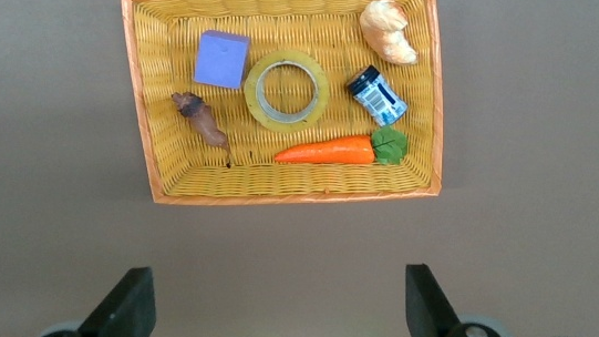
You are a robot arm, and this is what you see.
(1) Tell me the width of the tape @ (x=280, y=122) in the real world.
Solution: 11.3 centimeters
(2) Give me the range from the camera to the tape @ (x=280, y=122).
Solution: 59.1 centimeters
(3) Camera distance of the yellow tray @ (x=310, y=19)?
Solution: 59.0 centimeters
